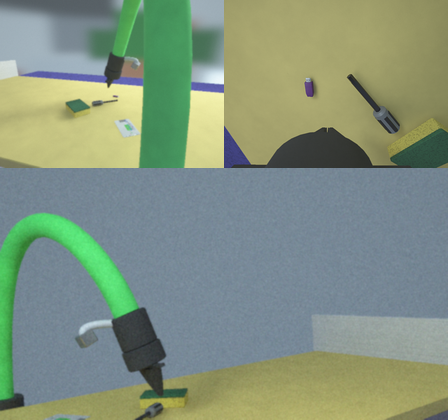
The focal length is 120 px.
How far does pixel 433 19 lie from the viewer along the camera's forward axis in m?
0.131

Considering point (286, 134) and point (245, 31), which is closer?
point (245, 31)

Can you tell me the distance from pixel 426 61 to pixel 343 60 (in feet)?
0.340

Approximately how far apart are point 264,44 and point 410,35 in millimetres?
190

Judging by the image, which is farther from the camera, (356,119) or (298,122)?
(298,122)

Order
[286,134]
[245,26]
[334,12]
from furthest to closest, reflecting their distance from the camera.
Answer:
[286,134]
[245,26]
[334,12]

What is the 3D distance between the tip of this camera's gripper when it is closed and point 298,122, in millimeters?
107

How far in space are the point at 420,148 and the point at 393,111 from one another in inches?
2.60

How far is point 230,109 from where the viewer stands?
0.241 meters

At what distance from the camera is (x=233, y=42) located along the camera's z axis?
17.5cm

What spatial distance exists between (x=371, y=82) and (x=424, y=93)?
7.7 centimetres

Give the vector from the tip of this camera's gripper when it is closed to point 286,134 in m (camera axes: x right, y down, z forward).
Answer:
(-0.094, 0.050, 0.105)

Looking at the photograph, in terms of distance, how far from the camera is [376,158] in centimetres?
24.8

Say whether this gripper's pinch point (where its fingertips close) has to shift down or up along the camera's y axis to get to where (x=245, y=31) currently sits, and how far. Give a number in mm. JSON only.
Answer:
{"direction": "up", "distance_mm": 127}

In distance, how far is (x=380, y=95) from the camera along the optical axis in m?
0.181

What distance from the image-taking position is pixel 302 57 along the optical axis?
17.1 cm

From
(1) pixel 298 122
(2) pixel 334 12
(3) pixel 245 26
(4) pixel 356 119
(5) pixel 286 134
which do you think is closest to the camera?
(2) pixel 334 12

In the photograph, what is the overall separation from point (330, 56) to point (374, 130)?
0.151m

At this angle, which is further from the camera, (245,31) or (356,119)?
(356,119)

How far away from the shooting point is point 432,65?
0.153m

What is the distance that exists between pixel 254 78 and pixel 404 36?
0.227 m

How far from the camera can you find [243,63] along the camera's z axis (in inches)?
7.45

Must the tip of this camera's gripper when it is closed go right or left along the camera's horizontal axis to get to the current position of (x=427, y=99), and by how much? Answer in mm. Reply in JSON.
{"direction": "right", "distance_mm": 143}

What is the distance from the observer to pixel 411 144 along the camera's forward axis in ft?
0.622

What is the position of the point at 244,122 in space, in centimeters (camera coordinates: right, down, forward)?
(-19.3, 8.0, 25.4)

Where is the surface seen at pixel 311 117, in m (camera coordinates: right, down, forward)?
(-0.045, 0.062, 0.222)

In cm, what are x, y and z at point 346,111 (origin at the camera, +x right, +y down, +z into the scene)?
(1.8, 4.6, 20.4)
